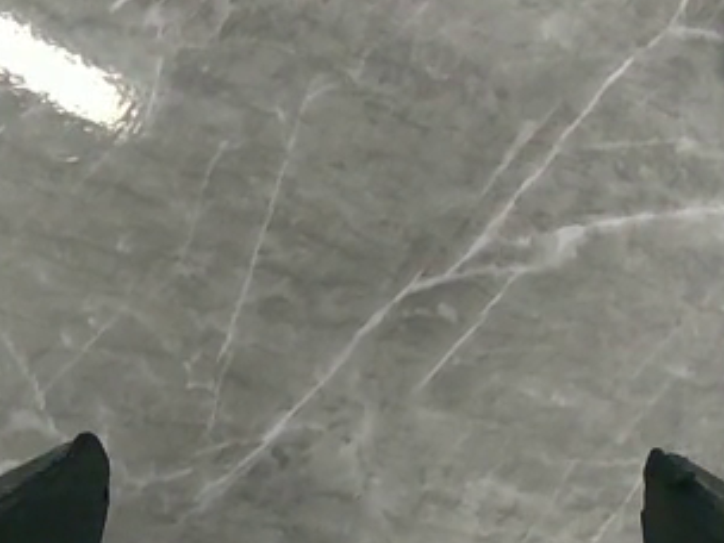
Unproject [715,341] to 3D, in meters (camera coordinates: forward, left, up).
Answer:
(0.383, -0.148, -0.029)

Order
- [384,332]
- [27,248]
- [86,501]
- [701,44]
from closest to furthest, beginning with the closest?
[86,501] < [27,248] < [384,332] < [701,44]

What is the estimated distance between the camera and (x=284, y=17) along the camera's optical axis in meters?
0.316

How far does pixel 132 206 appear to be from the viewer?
30.2cm

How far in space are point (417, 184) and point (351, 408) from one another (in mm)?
83

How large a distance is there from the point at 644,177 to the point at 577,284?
5.1cm

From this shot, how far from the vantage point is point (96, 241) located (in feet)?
0.979

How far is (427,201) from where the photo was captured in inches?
13.21

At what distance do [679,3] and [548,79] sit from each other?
0.067 m

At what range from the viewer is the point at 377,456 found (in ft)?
1.095

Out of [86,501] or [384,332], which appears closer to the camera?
[86,501]

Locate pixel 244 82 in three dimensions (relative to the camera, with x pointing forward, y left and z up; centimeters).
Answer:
(31.2, 3.8, 6.1)

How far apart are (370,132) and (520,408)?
11.8 cm

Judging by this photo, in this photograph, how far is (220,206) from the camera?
1.020ft

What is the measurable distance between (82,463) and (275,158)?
188 mm

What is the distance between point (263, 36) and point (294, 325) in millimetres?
95

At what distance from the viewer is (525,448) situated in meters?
0.354

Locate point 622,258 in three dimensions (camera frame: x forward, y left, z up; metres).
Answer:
(0.365, -0.103, 0.005)

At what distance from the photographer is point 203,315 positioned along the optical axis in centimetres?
31.1

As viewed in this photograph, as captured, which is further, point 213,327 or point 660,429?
point 660,429

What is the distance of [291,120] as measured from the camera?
1.043 feet

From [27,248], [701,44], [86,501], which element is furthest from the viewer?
[701,44]

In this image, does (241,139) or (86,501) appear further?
(241,139)
